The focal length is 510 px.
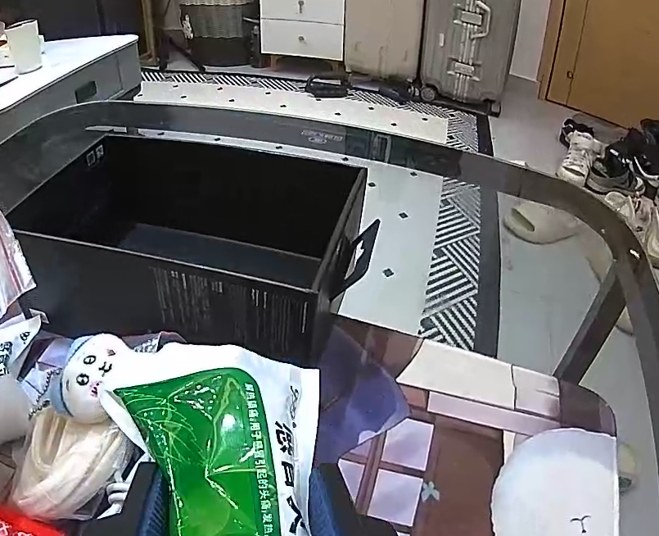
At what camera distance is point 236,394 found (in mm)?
121

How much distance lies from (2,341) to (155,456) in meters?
0.18

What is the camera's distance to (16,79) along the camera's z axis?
95.9 cm

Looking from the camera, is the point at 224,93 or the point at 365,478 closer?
the point at 365,478

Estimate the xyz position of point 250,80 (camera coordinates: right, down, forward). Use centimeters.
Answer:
(-28.6, -76.2, 191.8)

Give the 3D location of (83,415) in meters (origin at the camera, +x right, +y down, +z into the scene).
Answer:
(-0.093, 0.055, 0.168)

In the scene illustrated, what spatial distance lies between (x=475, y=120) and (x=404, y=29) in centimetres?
42.5

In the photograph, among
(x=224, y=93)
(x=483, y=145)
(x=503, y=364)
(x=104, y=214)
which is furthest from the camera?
(x=224, y=93)

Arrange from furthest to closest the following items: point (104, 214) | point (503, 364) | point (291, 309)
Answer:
1. point (104, 214)
2. point (503, 364)
3. point (291, 309)

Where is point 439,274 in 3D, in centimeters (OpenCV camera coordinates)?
(22.7, 1.0, 102.6)

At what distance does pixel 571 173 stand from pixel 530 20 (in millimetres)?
1015

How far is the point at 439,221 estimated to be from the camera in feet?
3.87

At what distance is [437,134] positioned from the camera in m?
1.61

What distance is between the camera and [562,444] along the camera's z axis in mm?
235

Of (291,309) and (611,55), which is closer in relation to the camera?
(291,309)

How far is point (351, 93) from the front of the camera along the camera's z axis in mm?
1847

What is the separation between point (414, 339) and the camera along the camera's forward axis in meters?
0.28

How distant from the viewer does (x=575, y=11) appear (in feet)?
6.13

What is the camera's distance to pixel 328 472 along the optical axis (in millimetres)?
106

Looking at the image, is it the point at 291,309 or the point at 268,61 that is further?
the point at 268,61

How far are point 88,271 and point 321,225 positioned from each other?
145mm

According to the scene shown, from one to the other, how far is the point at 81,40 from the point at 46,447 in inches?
54.94
